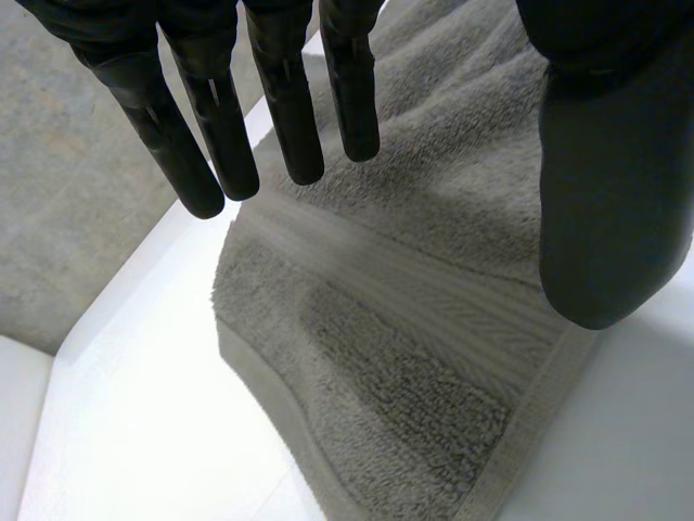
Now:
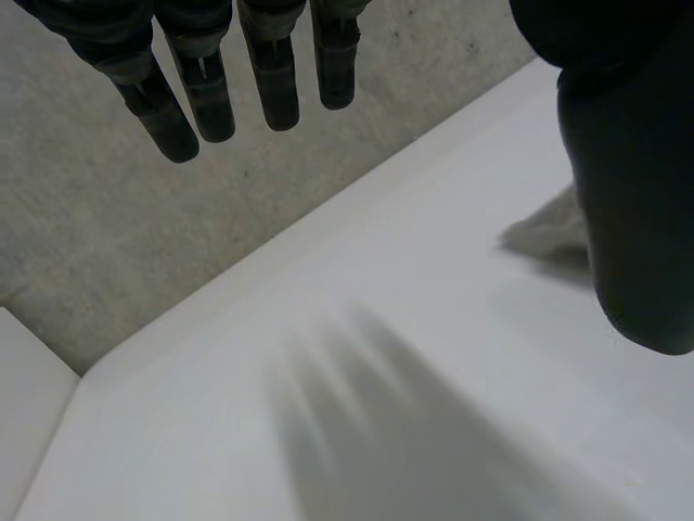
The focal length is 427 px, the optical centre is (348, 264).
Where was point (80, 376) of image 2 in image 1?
[53, 355]
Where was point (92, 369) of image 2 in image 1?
[62, 346]
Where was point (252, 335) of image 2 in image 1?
[189, 266]
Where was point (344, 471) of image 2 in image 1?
[270, 346]
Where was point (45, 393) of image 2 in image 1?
[19, 378]
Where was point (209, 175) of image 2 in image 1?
[110, 124]
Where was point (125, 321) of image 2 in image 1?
[78, 294]
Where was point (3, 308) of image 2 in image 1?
out of view
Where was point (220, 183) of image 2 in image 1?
[125, 131]
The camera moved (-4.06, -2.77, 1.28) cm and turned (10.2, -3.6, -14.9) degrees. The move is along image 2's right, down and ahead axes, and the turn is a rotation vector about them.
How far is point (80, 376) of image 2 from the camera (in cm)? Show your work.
Same point in image 1: (53, 355)
Lens distortion: small
Without the rotation = (53, 355) rotated by (-10.2, 3.6, 14.9) degrees = (58, 354)
Shift in x = 58 - 80 = -22 px
Pixels from centre = 58 - 348 = -290 px
Depth = (focal length · move right - pixels from centre · move ahead) / shift = (427 · (-4.06) - (-290) · 1.28) / (-22) = (-1733.62 - (-371.2)) / (-22) = -1362.42 / (-22) = 61.9 cm
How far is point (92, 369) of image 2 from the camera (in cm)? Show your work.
Same point in image 1: (62, 346)
Lens distortion: small
Without the rotation = (62, 346) rotated by (-10.2, 3.6, 14.9) degrees = (69, 348)
Shift in x = 69 - 92 = -23 px
Pixels from centre = 69 - 348 = -279 px
Depth = (focal length · move right - pixels from centre · move ahead) / shift = (427 · (-4.06) - (-279) · 1.28) / (-23) = (-1733.62 - (-357.12)) / (-23) = -1376.5 / (-23) = 59.8 cm
